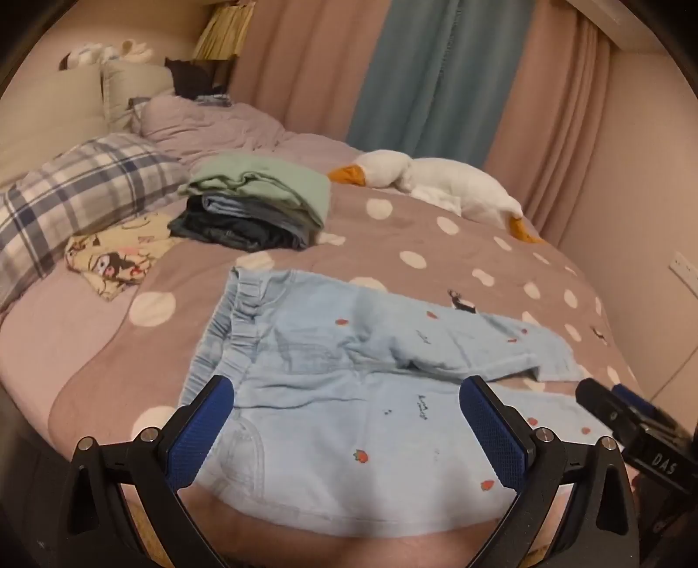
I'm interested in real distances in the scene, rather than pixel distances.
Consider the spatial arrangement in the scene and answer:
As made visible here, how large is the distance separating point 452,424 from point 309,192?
42.8 cm

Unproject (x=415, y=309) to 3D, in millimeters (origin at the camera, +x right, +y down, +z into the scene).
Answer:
(107, 17, 419)

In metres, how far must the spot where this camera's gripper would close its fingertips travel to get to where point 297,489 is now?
0.139

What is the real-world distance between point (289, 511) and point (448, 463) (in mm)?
166

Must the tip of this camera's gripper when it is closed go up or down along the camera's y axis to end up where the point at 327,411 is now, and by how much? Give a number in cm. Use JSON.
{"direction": "down", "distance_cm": 7.7}

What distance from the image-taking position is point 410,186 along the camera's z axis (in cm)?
88.9

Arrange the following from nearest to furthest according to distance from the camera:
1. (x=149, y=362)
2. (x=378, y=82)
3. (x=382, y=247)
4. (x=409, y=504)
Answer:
(x=409, y=504) → (x=149, y=362) → (x=382, y=247) → (x=378, y=82)

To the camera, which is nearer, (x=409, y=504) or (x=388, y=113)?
(x=409, y=504)

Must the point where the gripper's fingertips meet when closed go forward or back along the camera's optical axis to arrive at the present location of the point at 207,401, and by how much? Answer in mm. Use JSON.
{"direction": "back", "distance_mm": 48}

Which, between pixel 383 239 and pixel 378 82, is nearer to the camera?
pixel 383 239

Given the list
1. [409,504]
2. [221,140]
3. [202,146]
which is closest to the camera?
[409,504]

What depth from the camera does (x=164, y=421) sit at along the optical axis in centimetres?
18.9

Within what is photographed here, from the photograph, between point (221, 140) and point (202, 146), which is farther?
point (221, 140)

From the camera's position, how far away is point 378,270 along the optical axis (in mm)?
518

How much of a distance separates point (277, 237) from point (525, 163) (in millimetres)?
1554

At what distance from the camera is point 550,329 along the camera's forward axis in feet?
1.693

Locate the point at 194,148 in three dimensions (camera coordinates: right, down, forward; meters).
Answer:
(-0.481, -0.469, 0.642)

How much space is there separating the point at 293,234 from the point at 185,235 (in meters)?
0.208

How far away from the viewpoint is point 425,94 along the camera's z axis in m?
1.058

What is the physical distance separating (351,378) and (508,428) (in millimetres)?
228

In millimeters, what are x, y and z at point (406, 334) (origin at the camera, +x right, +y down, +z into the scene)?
(71, 44, 320)

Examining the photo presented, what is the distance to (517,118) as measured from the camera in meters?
1.061

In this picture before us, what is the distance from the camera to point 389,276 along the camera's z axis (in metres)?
0.512

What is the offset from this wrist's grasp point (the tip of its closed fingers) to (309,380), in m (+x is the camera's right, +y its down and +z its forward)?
(-0.040, 0.050, 0.136)

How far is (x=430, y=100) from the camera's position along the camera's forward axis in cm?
107.7

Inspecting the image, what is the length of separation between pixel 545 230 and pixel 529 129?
682mm

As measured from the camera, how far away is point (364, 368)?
298mm
